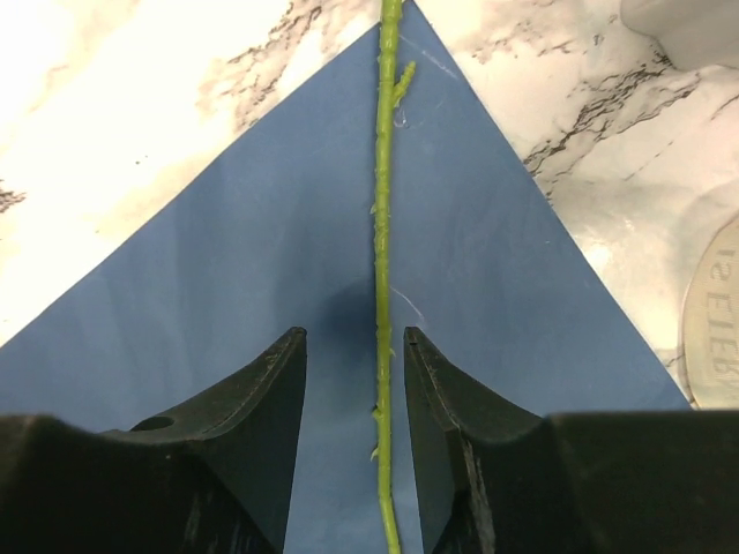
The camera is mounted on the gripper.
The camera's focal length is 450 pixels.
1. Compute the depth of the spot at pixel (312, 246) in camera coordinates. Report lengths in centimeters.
16.9 cm
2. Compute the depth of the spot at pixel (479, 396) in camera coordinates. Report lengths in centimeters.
8.8 cm
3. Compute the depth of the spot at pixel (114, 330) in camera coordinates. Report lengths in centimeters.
17.5 cm
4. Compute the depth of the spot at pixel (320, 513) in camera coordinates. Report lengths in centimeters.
19.2 cm
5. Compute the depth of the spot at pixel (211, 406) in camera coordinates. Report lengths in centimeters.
8.4 cm
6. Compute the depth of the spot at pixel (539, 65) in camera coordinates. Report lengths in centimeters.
15.7 cm
